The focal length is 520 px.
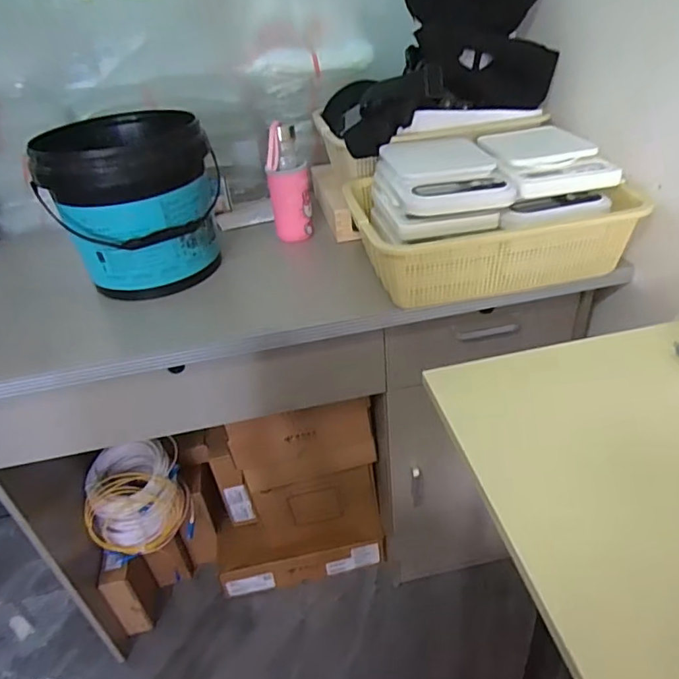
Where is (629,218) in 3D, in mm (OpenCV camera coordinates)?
(359, -149, 643)

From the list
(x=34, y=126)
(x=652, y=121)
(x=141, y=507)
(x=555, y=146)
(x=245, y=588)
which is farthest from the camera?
(x=245, y=588)

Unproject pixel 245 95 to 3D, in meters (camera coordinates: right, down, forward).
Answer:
(-0.180, -0.467, 1.000)

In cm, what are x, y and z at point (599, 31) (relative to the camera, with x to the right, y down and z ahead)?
(35.5, -42.1, 71.1)

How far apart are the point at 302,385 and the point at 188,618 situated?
2.330 ft

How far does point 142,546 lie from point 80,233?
0.656 meters

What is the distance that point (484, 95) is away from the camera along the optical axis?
2.760 ft

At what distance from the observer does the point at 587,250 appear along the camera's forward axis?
673 mm

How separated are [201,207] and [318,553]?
31.83 inches

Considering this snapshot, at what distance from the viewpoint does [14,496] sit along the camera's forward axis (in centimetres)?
80.2

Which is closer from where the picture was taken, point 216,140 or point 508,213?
point 508,213

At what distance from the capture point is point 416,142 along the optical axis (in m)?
0.770

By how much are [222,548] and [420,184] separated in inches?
37.43

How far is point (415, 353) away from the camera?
0.774m

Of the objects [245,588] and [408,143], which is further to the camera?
[245,588]

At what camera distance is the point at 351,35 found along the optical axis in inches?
37.30

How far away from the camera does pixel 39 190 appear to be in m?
0.681

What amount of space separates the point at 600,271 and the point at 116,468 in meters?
0.991

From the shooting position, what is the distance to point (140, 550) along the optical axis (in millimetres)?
1040

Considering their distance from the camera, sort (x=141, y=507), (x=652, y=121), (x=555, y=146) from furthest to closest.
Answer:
(x=141, y=507), (x=555, y=146), (x=652, y=121)

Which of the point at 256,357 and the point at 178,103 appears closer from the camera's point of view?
the point at 256,357

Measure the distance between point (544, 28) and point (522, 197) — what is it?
35.7 cm

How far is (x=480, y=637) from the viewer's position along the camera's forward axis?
101.5 cm
